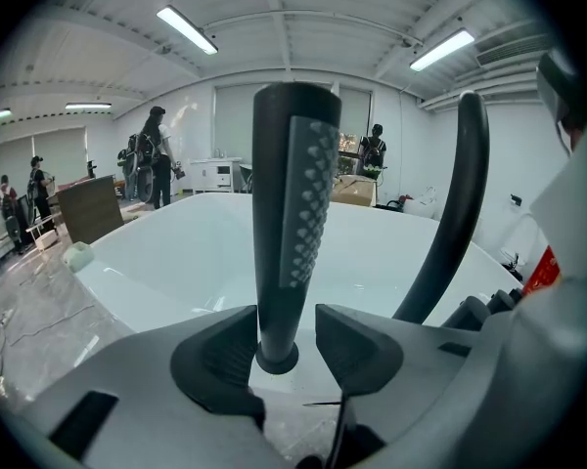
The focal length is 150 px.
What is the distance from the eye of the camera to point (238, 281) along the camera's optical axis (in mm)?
1057

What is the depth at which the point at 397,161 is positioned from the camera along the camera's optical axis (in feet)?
12.885

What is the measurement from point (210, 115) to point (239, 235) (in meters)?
5.247

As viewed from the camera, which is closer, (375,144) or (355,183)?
(355,183)

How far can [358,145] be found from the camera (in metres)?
4.096

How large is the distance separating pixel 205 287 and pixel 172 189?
18.321 feet

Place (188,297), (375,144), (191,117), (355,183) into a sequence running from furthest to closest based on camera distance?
(191,117) → (375,144) → (355,183) → (188,297)

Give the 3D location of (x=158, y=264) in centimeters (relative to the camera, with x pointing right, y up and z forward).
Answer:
(-65.8, -14.5, 55.9)

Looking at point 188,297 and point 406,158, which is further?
point 406,158

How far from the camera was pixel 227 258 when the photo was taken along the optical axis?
1068 millimetres

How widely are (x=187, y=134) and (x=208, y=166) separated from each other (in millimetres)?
1988

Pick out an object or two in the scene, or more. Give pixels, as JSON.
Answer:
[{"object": "curved black spout", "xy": [452, 211]}]

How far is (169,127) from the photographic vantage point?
368.1 centimetres

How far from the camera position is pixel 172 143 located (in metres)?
3.932

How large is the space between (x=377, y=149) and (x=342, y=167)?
59.79 inches

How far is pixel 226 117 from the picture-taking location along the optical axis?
387.2cm

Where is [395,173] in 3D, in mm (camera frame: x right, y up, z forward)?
(3313, 1983, 4076)

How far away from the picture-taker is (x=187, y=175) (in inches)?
174.74
